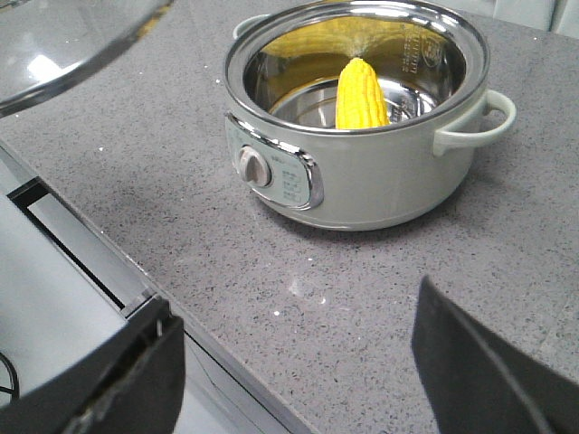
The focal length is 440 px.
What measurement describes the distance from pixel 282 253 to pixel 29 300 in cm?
142.2

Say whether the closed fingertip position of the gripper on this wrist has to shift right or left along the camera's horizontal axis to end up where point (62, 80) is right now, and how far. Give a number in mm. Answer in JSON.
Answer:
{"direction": "left", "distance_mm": 149}

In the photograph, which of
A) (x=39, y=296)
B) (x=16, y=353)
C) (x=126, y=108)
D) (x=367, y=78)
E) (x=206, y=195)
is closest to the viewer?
(x=367, y=78)

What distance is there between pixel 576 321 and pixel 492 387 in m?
0.346

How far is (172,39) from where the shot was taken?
76.7 cm

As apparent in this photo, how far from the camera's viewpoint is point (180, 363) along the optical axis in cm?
11.2

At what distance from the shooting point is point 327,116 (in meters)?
0.498

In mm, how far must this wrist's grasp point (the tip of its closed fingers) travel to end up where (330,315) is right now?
274

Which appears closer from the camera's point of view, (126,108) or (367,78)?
(367,78)

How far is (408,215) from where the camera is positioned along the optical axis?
402 millimetres

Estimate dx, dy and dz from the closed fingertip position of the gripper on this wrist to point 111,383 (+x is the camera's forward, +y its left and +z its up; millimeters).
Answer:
(-39, 33, 1)

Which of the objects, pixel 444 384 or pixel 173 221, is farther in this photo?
pixel 173 221

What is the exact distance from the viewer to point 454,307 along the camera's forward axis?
0.331ft

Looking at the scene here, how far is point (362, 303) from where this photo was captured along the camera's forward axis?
38.5cm

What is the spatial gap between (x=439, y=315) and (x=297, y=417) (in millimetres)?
266

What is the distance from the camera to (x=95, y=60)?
0.292 m

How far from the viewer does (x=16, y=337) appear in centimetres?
143.2

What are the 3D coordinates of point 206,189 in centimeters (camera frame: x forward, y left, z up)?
(50.4, 9.1, 1.9)

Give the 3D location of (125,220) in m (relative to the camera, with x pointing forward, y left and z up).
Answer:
(0.485, 0.175, -0.015)

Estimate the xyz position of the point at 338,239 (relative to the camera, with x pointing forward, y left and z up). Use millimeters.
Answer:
(435, -51, -32)

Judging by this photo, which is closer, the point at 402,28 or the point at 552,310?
the point at 552,310

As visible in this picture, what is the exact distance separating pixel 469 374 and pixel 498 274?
13.47 inches

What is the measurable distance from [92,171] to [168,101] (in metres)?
0.155

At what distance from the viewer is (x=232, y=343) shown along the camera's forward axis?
1.225 feet

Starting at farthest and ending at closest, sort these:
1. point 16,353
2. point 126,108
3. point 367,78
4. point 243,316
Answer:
point 16,353 > point 126,108 > point 367,78 > point 243,316

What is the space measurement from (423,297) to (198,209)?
391 mm

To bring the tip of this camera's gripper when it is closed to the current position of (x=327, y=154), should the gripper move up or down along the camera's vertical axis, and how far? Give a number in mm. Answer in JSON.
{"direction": "up", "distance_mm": 73}
